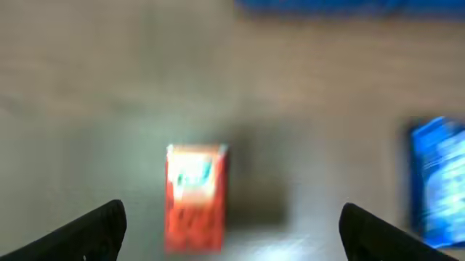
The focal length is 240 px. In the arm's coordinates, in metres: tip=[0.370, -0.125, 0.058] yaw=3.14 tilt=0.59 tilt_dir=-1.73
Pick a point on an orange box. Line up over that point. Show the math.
Orange box: pixel (196, 162)
Spot straight below the gripper: (224, 197)
Gap right in the image ~ -0.018 m
Gap up in the image ~ 0.021 m
Image right, in the arm's axes = (cos(yaw), sin(yaw)) = (cos(3.14), sin(3.14)) = (-1.000, 0.002)
Image up, in the arm's axes = (-sin(yaw), cos(yaw)) = (-0.002, -1.000)
Move = gap right * image right + gap up * image up = -0.018 * (-1.000, 0.002) + 0.021 * (-0.002, -1.000) = (0.018, -0.021) m
Target = tip + move = (0.370, -0.125) + (0.018, -0.021) = (0.388, -0.146) m
Distance to move = sqrt(0.018**2 + (-0.021)**2) = 0.028 m
Already lined up (within 0.02 m)? 0.028 >= 0.02, so no
